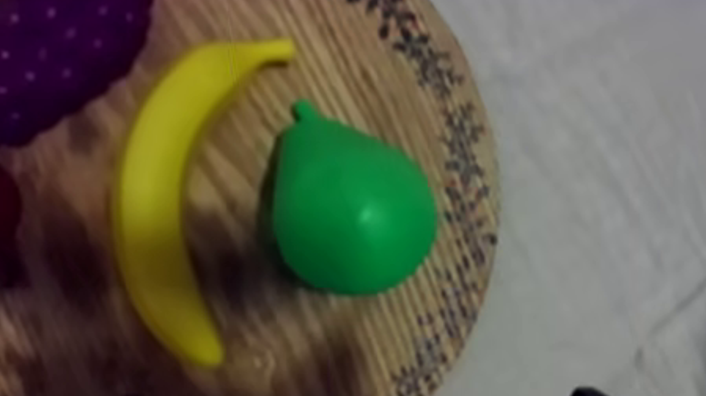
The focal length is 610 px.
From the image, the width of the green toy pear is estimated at 76 millimetres.
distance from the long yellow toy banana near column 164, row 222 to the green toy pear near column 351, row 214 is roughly 78 millimetres
